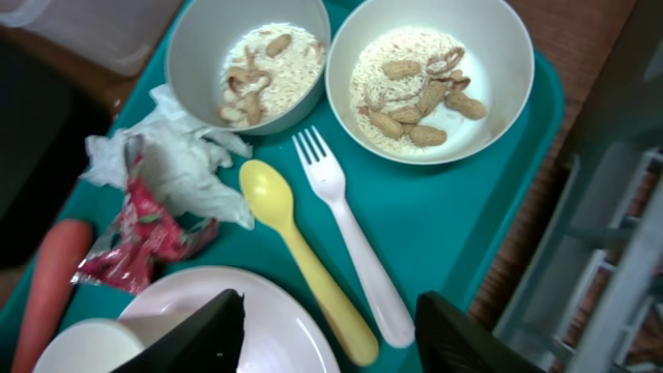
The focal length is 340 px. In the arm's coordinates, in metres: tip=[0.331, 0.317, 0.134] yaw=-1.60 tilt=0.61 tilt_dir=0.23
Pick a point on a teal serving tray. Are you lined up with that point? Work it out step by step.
Teal serving tray: pixel (436, 210)
Where the gripper would land, going straight down: (364, 268)
Error right in the picture ≈ 0.049 m
Error up in the picture ≈ 0.038 m
Picture right, in the arm's axes = (cos(yaw), sin(yaw)) = (cos(-1.60), sin(-1.60)) = (-0.029, -1.000)
Picture up, in the arm's axes = (-sin(yaw), cos(yaw)) = (1.000, -0.029)
Move = error right * picture right + error up * picture up = 0.049 * (-0.029, -1.000) + 0.038 * (1.000, -0.029) = (0.037, -0.050) m
New position = tip + move = (0.331, 0.317) + (0.037, -0.050) = (0.368, 0.267) m
Distance to move = sqrt(0.037^2 + (-0.050)^2) = 0.062 m
Lined up (within 0.02 m)? 0.062 >= 0.02, so no
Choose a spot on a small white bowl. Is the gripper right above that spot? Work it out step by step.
Small white bowl: pixel (482, 22)
Where the gripper would land, going straight down: (364, 268)
Error right in the picture ≈ 0.078 m
Error up in the picture ≈ 0.155 m
Picture right, in the arm's axes = (cos(yaw), sin(yaw)) = (cos(-1.60), sin(-1.60)) = (-0.029, -1.000)
Picture up, in the arm's axes = (-sin(yaw), cos(yaw)) = (1.000, -0.029)
Move = error right * picture right + error up * picture up = 0.078 * (-0.029, -1.000) + 0.155 * (1.000, -0.029) = (0.153, -0.082) m
New position = tip + move = (0.331, 0.317) + (0.153, -0.082) = (0.484, 0.235) m
Distance to move = sqrt(0.153^2 + (-0.082)^2) = 0.174 m
Lined up (within 0.02 m)? 0.174 >= 0.02, so no
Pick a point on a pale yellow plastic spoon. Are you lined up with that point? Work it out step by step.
Pale yellow plastic spoon: pixel (265, 188)
Where the gripper would land, going straight down: (364, 268)
Error right in the picture ≈ -0.071 m
Error up in the picture ≈ 0.055 m
Picture right, in the arm's axes = (cos(yaw), sin(yaw)) = (cos(-1.60), sin(-1.60)) = (-0.029, -1.000)
Picture up, in the arm's axes = (-sin(yaw), cos(yaw)) = (1.000, -0.029)
Move = error right * picture right + error up * picture up = -0.071 * (-0.029, -1.000) + 0.055 * (1.000, -0.029) = (0.057, 0.069) m
New position = tip + move = (0.331, 0.317) + (0.057, 0.069) = (0.388, 0.386) m
Distance to move = sqrt(0.057^2 + 0.069^2) = 0.089 m
Lined up (within 0.02 m)? 0.089 >= 0.02, so no
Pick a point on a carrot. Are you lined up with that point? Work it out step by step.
Carrot: pixel (67, 239)
Where the gripper would land, going straight down: (364, 268)
Error right in the picture ≈ -0.234 m
Error up in the picture ≈ 0.016 m
Picture right, in the arm's axes = (cos(yaw), sin(yaw)) = (cos(-1.60), sin(-1.60)) = (-0.029, -1.000)
Picture up, in the arm's axes = (-sin(yaw), cos(yaw)) = (1.000, -0.029)
Move = error right * picture right + error up * picture up = -0.234 * (-0.029, -1.000) + 0.016 * (1.000, -0.029) = (0.023, 0.234) m
New position = tip + move = (0.331, 0.317) + (0.023, 0.234) = (0.354, 0.551) m
Distance to move = sqrt(0.023^2 + 0.234^2) = 0.235 m
Lined up (within 0.02 m)? 0.235 >= 0.02, so no
